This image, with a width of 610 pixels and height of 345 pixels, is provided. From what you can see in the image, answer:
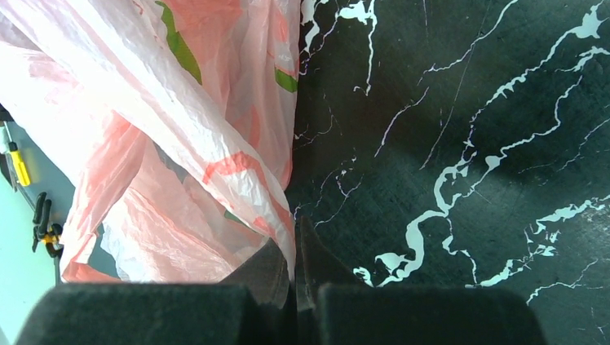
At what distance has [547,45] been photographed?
15.7 cm

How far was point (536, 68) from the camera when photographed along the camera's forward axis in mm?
163

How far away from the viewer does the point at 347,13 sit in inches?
8.18

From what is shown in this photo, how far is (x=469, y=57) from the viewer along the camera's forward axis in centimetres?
17.7

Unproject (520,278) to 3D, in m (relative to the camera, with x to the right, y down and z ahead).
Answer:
(0.120, 0.059, 0.195)

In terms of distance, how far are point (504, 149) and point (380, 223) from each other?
0.090 metres

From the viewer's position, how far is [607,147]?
15.6cm

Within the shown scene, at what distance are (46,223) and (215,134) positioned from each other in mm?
793

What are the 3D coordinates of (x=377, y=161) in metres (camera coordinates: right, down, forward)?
(0.046, -0.007, 0.227)

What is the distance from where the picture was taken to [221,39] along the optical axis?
222mm

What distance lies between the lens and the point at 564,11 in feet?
0.493

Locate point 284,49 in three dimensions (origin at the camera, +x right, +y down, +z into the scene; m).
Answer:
(-0.014, -0.079, 0.229)

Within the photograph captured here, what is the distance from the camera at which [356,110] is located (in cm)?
22.4

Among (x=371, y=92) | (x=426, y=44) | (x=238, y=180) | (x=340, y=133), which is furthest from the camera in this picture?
(x=340, y=133)

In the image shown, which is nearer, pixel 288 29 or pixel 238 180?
pixel 238 180

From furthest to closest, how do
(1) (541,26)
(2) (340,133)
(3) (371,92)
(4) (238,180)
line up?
(2) (340,133)
(3) (371,92)
(1) (541,26)
(4) (238,180)

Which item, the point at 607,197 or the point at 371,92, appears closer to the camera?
the point at 607,197

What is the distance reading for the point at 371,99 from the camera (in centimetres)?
21.6

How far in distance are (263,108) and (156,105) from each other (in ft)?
0.379

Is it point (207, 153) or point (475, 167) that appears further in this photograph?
point (475, 167)

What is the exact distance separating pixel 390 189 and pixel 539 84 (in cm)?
9.8

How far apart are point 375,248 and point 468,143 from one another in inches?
3.88

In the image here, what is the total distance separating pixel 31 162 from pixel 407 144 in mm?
789
